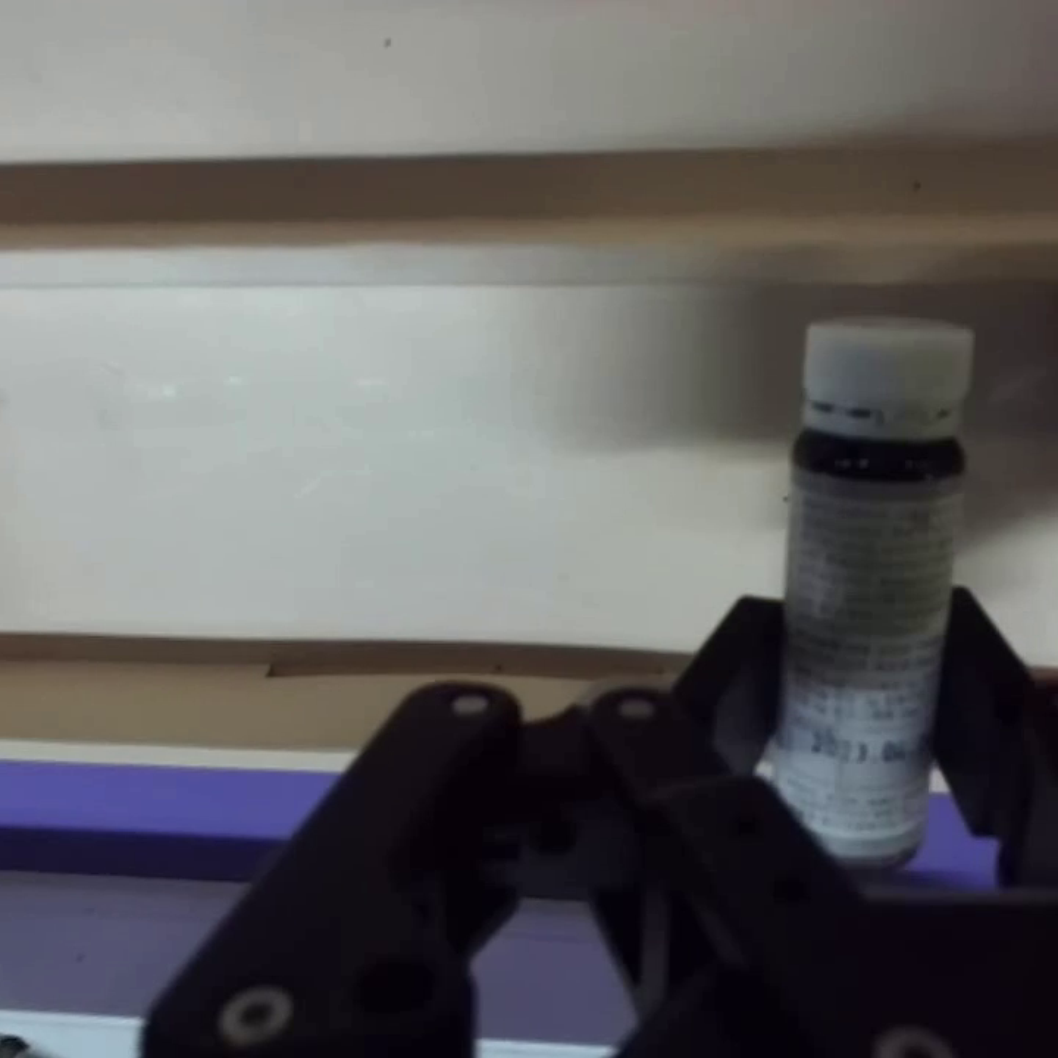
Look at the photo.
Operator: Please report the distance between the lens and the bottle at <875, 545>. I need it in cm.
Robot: The bottle at <875, 545> sits about 14.2 centimetres away.
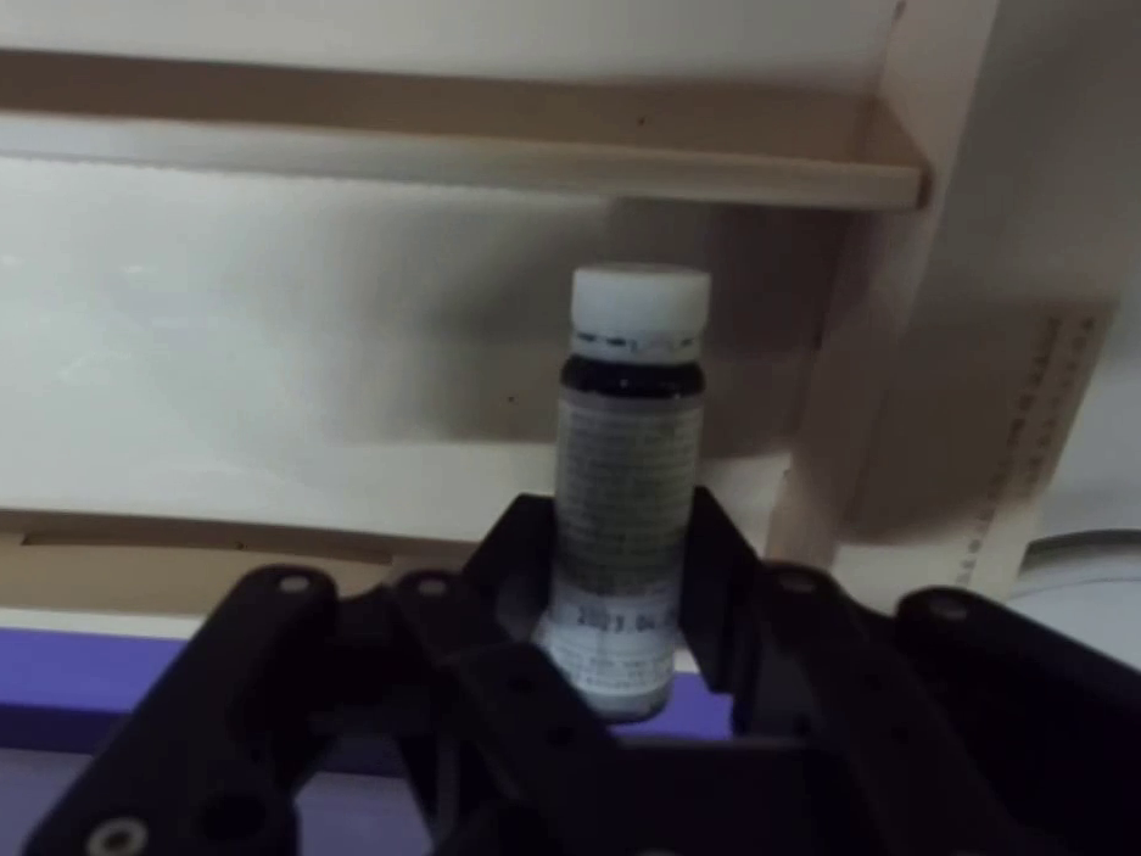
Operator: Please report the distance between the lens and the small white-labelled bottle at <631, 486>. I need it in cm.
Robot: The small white-labelled bottle at <631, 486> sits about 14.6 centimetres away.
